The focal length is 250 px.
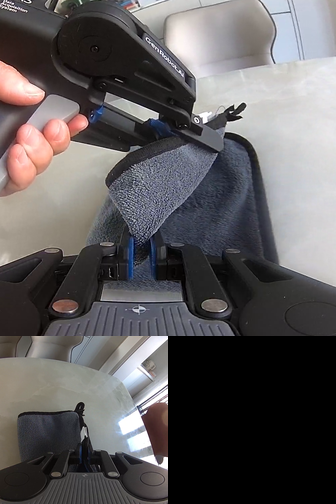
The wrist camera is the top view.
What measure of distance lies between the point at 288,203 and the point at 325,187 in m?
0.036

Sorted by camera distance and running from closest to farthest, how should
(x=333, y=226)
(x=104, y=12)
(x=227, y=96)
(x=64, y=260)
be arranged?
(x=64, y=260)
(x=104, y=12)
(x=333, y=226)
(x=227, y=96)

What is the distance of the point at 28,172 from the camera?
0.392 ft

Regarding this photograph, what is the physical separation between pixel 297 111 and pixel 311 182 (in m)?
0.126

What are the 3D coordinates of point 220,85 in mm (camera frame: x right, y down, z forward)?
(93, -143, 413)

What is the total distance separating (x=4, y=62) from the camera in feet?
0.363

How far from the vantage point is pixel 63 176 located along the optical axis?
32.8cm

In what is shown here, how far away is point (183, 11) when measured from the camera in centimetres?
94.9

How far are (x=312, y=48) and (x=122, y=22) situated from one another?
49.60 inches

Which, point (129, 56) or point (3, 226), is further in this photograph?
point (3, 226)

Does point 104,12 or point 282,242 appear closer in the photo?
point 104,12

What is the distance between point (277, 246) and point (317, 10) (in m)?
1.258

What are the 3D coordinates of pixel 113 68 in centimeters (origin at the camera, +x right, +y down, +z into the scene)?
(-2.9, -5.5, 12.7)

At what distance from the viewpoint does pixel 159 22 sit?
107.7 cm

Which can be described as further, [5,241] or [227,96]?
[227,96]

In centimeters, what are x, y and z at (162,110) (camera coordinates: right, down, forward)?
(-0.3, -3.6, 15.4)

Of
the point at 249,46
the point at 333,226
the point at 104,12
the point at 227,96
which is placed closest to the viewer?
the point at 104,12

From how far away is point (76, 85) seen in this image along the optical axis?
129mm

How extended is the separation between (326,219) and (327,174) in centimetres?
4.9

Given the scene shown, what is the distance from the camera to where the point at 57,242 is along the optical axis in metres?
0.217

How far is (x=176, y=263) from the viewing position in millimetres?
92

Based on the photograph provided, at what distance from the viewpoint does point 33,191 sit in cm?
32.7

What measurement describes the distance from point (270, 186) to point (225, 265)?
0.125 m
